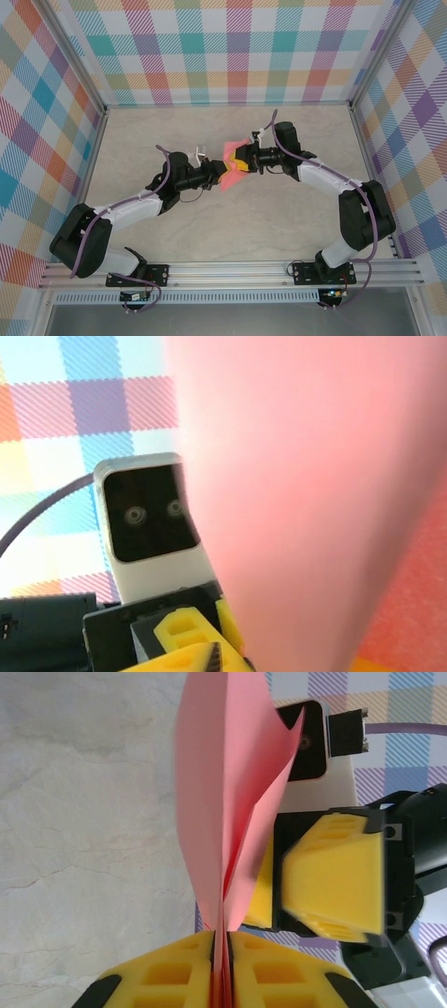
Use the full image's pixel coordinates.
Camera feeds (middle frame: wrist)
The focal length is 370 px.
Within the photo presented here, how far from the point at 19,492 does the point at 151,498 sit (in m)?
0.47

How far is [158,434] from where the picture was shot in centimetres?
58.6

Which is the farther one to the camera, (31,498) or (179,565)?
(31,498)

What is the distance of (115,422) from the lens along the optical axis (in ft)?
1.87

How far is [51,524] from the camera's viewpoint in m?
0.57

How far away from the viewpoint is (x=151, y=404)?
1.892 ft

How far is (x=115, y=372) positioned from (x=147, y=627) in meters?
0.50

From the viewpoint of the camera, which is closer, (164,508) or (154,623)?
(154,623)

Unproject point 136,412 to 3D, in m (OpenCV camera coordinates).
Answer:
(-0.130, -0.138, 0.574)

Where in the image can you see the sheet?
(347, 483)

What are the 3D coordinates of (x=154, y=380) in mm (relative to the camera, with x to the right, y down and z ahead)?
(-103, -186, 572)

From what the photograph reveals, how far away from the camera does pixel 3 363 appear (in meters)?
0.53

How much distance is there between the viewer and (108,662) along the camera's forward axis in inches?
6.12

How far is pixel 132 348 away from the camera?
21.95 inches

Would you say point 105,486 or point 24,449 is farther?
point 24,449

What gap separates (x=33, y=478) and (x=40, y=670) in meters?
0.41

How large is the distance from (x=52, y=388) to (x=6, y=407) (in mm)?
66

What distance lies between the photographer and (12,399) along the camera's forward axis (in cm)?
53.6
